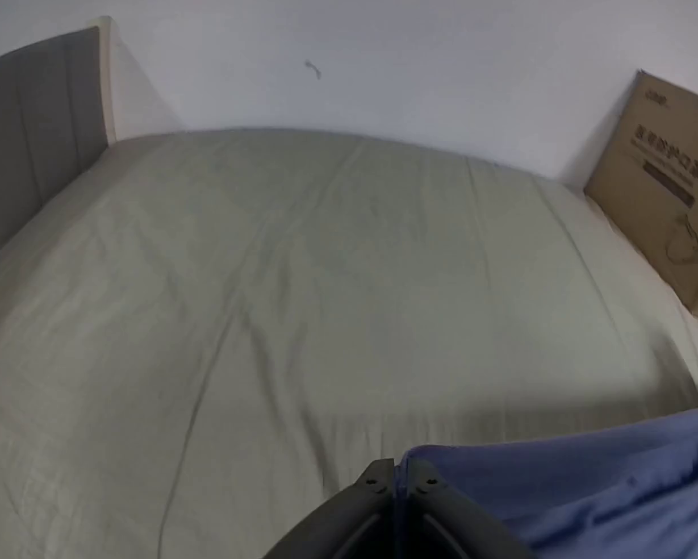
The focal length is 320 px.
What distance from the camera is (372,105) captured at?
777 mm

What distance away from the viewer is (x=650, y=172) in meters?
0.603

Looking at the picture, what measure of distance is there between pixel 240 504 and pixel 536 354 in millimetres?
325

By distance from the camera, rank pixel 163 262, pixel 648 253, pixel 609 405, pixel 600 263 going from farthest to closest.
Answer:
pixel 648 253 → pixel 600 263 → pixel 163 262 → pixel 609 405

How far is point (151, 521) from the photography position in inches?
6.28

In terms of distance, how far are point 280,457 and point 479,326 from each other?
0.245m

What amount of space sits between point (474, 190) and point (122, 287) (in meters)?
0.637

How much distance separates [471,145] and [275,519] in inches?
37.47

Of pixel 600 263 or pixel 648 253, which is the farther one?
pixel 648 253

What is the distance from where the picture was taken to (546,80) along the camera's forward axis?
2.249 ft

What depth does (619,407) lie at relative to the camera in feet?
0.848

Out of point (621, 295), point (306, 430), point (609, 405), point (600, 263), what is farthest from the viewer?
point (600, 263)

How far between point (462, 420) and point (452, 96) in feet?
2.666

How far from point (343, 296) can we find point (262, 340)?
10.0 centimetres

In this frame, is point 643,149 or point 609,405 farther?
point 643,149

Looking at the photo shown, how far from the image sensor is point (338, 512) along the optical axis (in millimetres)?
70

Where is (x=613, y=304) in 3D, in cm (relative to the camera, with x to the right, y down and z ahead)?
(42.9, 2.7, 40.6)

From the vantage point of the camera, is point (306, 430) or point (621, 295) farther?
point (621, 295)

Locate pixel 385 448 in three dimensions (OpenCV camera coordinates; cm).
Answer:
(2.6, 13.0, 22.4)

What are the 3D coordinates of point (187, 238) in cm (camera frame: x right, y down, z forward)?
(-21.5, -5.9, 40.1)

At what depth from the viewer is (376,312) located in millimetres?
333

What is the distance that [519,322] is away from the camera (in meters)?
0.344

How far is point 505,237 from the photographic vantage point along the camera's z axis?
1.640ft
